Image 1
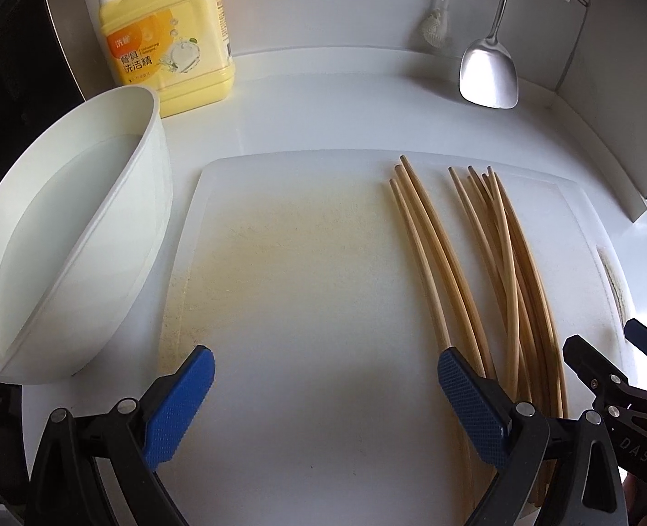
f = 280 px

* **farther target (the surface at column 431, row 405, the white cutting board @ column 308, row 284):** The white cutting board @ column 308, row 284
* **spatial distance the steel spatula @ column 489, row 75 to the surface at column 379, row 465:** 0.406 metres
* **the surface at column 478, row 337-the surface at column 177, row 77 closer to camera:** The surface at column 478, row 337
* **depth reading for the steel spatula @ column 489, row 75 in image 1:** 0.247 metres
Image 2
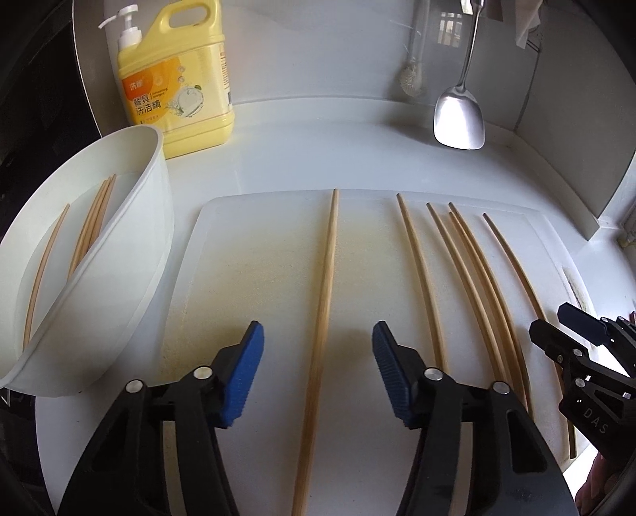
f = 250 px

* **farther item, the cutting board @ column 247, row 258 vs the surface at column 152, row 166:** The cutting board @ column 247, row 258
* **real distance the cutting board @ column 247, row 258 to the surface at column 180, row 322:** 0.061 metres
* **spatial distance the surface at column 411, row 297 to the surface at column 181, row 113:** 0.313 metres
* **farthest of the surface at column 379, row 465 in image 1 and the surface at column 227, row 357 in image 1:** The surface at column 227, row 357 in image 1
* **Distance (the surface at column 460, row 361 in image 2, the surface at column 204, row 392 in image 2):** 0.130 metres
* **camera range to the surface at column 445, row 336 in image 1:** 0.134 metres
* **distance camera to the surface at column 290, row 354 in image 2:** 0.122 metres
